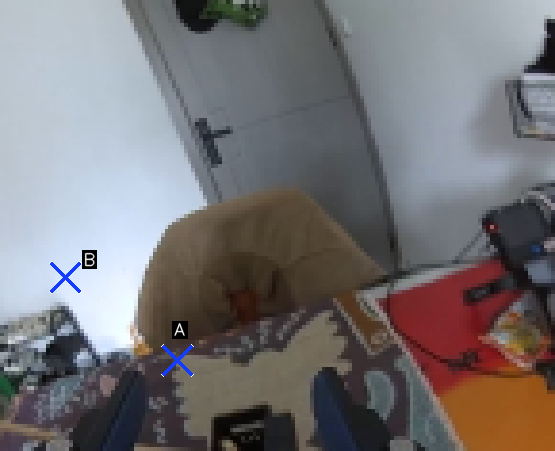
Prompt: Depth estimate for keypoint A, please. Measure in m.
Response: 0.54m

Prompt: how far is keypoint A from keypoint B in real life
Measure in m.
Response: 1.60m

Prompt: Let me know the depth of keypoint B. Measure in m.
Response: 1.76m

